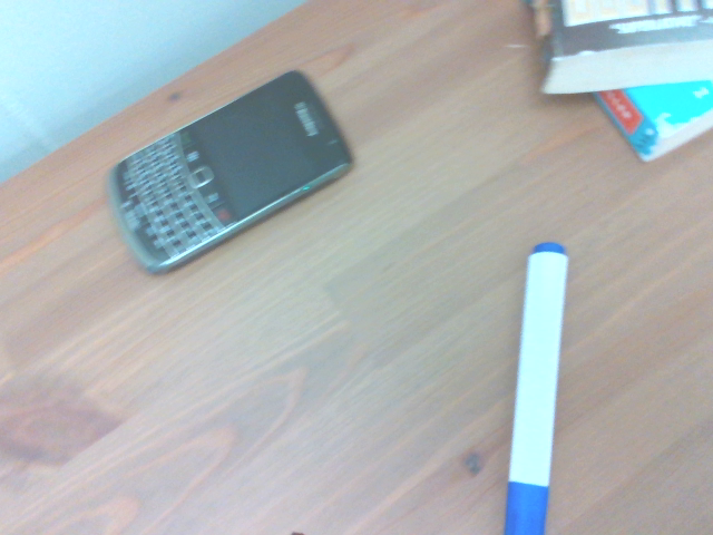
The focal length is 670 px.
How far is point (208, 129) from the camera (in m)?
0.305
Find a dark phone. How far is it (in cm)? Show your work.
Position in the image: (214, 177)
Edge pixels: (121, 229), (329, 113)
Span in the image = √((329 - 121)² + (229 - 113)²) = 238 px
Actual span ≈ 10.4 cm
Distance = focal length · actual span / span in the image = 670 · 10.4 / 238 = 29.3 cm
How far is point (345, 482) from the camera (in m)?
0.265
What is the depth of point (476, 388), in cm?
27.3
